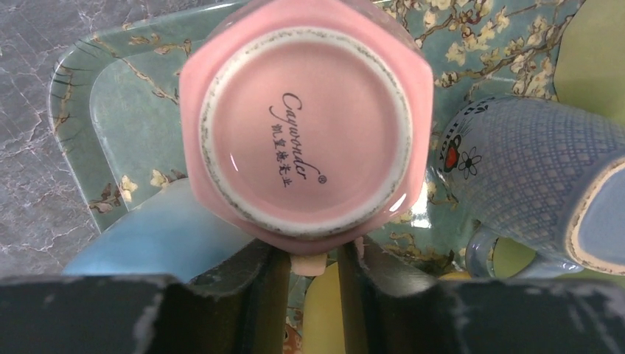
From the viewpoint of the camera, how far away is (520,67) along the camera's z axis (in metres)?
0.172

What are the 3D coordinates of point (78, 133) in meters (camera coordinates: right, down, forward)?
(-0.132, -0.024, 0.174)

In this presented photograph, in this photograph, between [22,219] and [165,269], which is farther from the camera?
[22,219]

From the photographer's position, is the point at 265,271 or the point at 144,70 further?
the point at 144,70

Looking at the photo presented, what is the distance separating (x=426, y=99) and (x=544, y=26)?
0.148 meters

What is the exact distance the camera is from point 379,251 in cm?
9.6

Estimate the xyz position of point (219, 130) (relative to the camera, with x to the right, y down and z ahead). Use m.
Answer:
(-0.022, -0.011, 0.071)

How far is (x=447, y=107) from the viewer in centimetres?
17.8

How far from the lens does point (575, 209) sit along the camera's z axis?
102 mm

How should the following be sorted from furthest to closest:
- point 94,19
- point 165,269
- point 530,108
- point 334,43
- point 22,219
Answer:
point 22,219, point 94,19, point 530,108, point 165,269, point 334,43

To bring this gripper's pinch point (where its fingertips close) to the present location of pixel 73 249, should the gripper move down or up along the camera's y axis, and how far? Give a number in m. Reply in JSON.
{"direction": "down", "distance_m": 0.029}

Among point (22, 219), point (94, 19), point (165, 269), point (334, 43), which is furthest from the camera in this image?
point (22, 219)

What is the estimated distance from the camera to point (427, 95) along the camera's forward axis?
0.231 ft

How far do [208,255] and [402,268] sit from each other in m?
0.073

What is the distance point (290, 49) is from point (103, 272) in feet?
0.336

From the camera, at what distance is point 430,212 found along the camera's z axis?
19.7cm

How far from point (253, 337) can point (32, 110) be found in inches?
8.13

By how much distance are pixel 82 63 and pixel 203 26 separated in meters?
0.065

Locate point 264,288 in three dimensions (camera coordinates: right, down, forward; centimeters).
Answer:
(-1.2, 2.5, 7.3)

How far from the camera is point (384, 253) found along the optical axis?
9.5cm

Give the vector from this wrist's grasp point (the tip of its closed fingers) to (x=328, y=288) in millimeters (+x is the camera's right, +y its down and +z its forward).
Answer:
(8, 46, 36)

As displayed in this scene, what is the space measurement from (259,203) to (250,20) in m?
0.040

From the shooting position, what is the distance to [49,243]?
0.683ft

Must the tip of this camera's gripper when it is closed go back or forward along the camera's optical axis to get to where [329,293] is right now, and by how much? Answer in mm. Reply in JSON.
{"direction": "forward", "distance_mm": 32}

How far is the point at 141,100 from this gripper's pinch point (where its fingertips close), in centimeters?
11.7

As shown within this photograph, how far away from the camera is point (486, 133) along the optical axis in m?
0.144

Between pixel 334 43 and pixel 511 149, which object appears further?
pixel 511 149
